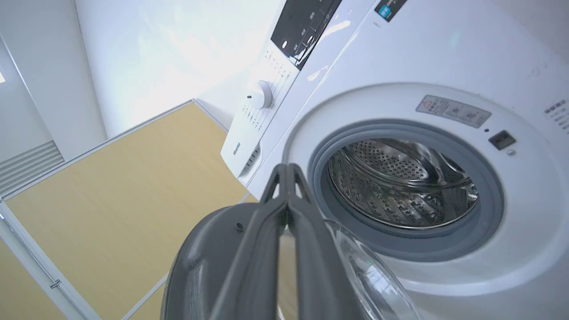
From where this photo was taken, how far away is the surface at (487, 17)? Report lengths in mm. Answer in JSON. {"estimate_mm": 216}
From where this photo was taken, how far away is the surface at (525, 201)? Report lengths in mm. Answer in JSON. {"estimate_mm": 303}
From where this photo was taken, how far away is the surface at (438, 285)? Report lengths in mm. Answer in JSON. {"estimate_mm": 465}
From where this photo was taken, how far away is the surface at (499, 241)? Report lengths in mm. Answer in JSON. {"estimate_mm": 355}
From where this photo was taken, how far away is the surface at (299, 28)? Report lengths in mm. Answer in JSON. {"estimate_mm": 339}
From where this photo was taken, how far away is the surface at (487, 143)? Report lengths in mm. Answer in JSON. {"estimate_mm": 292}
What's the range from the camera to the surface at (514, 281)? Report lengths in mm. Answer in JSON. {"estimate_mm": 361}
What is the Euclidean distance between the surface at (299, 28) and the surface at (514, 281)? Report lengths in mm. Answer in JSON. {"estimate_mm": 570}
